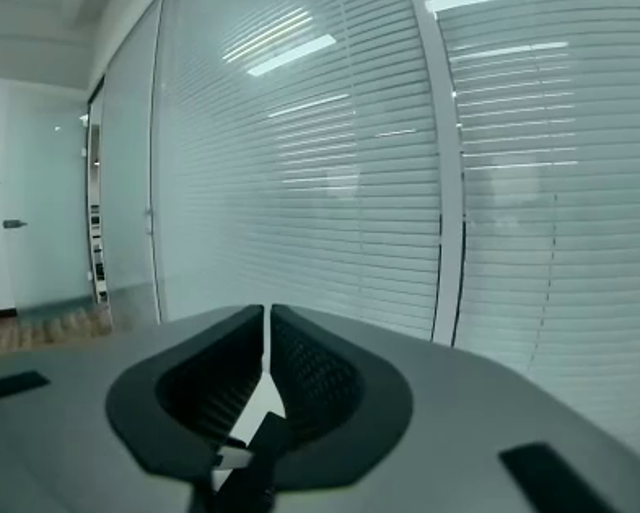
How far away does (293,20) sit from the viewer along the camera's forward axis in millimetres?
418

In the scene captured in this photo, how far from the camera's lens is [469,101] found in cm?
32.7

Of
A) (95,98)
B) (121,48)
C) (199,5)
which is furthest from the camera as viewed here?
(95,98)

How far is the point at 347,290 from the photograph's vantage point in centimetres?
53.7

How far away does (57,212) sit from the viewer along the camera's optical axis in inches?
64.24

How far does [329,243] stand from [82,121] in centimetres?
307.3

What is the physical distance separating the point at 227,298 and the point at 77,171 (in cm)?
259.3

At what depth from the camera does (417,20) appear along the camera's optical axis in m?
0.308

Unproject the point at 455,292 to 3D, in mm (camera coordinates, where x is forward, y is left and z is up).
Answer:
(403, -222, -66)

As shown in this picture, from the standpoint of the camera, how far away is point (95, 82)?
1.326 meters

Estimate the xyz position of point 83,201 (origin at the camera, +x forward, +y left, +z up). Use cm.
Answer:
(183.8, 246.5, 44.0)

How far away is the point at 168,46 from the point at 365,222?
111.2cm

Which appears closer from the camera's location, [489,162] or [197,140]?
[489,162]

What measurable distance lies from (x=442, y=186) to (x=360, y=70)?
0.273m

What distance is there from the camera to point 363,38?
1.212ft

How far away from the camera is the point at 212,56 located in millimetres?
568

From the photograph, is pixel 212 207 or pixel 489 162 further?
pixel 212 207

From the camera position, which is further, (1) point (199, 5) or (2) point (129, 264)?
(2) point (129, 264)

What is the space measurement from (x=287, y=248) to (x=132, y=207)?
100.9 centimetres

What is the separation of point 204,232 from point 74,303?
8.295 feet

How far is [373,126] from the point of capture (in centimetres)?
42.0

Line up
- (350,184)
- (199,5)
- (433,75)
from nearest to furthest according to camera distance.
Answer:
(433,75) < (350,184) < (199,5)

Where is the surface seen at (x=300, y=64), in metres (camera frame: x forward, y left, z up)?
(0.448, 0.031, 0.432)
